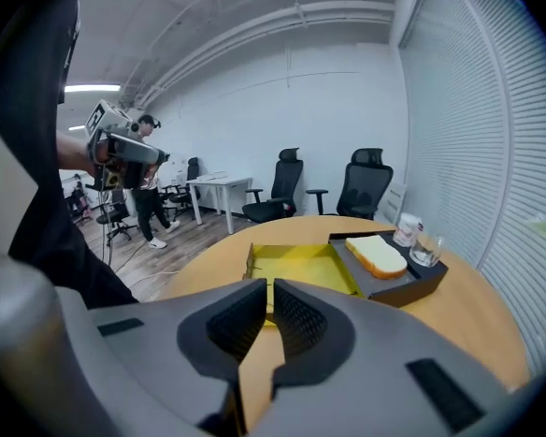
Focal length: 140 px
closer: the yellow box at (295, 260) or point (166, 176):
The yellow box at (295, 260).
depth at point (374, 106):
1.09 meters.
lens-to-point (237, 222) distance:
2.35 meters.
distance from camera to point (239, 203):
2.38 meters.
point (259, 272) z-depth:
0.35 meters.
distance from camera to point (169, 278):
1.18 meters.
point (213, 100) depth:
1.90 meters.
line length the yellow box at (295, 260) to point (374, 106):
1.86 meters.
